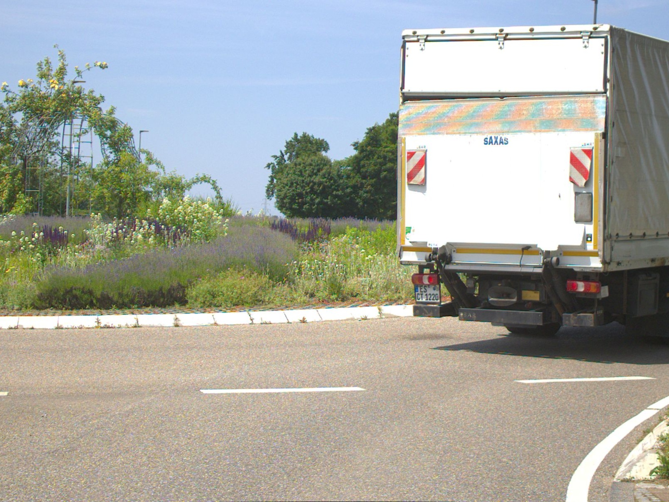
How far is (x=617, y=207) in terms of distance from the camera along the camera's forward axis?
1485cm

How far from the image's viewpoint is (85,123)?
31.6 meters

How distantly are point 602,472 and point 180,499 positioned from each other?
2.79 meters

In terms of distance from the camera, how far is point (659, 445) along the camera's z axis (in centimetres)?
980

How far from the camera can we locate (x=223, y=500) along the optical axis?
7.91 metres

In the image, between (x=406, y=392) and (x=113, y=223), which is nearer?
(x=406, y=392)

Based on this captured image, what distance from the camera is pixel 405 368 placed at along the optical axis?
587 inches

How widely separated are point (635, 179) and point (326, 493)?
808 centimetres

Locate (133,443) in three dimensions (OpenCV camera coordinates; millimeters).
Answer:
(-1363, 1294, 9711)

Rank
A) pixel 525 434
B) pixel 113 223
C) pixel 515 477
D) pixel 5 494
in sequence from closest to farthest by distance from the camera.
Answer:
pixel 5 494, pixel 515 477, pixel 525 434, pixel 113 223

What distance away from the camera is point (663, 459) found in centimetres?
884

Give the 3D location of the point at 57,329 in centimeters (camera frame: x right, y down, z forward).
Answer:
(-357, 100, 1846)

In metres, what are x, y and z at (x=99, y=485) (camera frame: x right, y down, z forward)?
(-1.34, 1.33, 8.15)

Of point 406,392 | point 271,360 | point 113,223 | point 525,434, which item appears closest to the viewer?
point 525,434

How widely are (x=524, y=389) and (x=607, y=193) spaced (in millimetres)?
2589

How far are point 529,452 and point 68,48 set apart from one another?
71.6 ft

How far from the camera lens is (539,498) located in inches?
323

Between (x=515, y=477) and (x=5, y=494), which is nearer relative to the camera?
(x=5, y=494)

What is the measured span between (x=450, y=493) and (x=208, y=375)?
5.92 meters

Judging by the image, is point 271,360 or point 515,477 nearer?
point 515,477

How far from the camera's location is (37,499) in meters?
7.82

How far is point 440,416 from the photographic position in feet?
37.3

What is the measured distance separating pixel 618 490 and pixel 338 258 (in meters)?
15.1
